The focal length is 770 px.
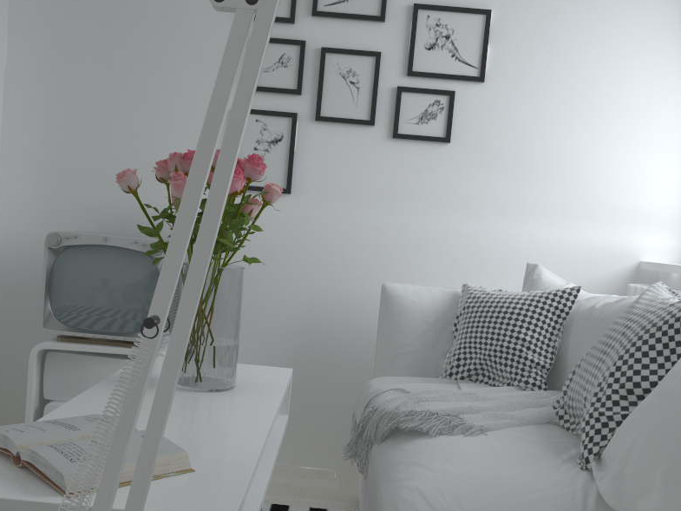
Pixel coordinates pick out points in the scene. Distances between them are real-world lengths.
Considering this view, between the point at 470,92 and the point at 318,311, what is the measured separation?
101 centimetres

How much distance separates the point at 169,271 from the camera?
41 centimetres

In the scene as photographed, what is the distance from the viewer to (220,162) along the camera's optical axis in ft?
1.33

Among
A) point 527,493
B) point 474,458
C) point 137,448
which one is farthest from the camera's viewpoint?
point 474,458

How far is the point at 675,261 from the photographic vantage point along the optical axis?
295 centimetres

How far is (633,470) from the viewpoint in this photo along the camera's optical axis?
1452mm

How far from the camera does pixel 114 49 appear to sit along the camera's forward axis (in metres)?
2.94

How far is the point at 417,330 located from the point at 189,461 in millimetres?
1425

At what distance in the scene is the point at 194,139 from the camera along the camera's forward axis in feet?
9.67

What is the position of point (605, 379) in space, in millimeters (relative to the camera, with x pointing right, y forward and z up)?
(624, 1811, -292)

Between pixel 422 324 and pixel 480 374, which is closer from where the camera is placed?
pixel 480 374

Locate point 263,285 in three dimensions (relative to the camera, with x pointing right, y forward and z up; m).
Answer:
(-0.30, 2.96, -0.12)

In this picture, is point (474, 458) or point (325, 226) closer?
point (474, 458)

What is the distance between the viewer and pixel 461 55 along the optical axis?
292cm

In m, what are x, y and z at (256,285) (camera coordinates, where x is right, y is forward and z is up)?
(-0.33, 2.96, -0.12)

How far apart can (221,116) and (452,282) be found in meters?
2.60

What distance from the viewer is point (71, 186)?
116 inches

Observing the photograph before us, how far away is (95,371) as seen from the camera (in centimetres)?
260

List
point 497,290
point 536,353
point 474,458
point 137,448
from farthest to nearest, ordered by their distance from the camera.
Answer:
point 497,290 → point 536,353 → point 474,458 → point 137,448

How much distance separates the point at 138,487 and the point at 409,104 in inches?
104

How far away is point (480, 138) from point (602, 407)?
1.42 metres

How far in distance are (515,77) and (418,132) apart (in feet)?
1.37

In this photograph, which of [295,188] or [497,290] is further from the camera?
[295,188]
